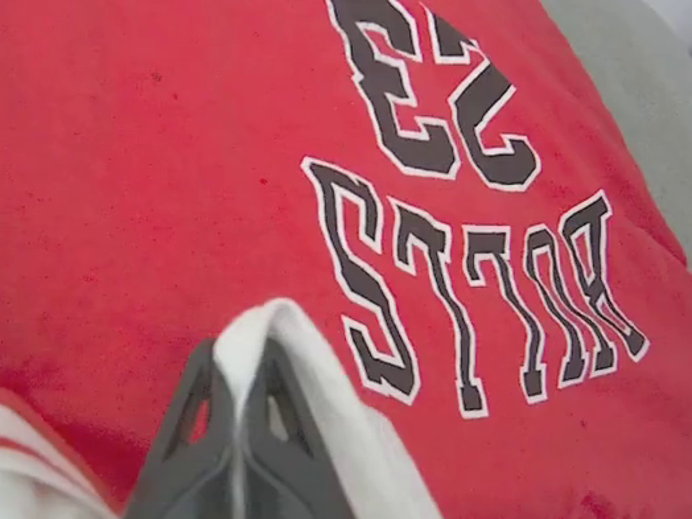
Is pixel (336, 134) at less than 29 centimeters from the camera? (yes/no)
yes
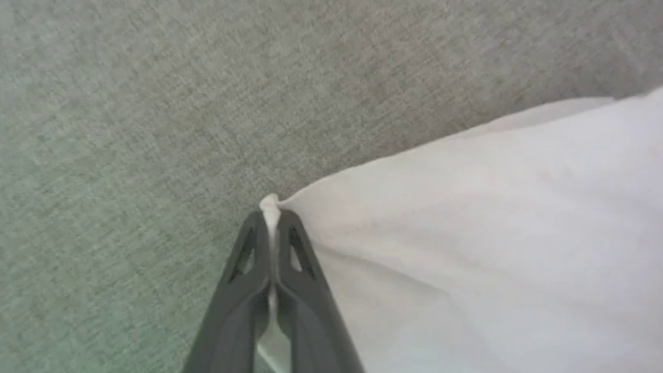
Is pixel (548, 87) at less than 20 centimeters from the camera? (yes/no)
yes
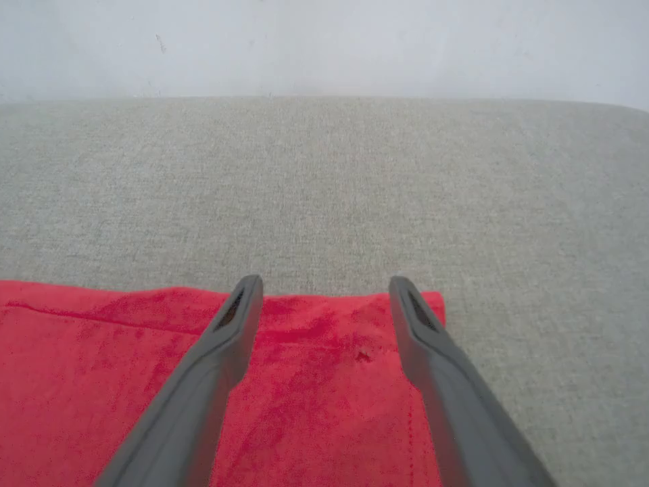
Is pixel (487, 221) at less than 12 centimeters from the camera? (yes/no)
no
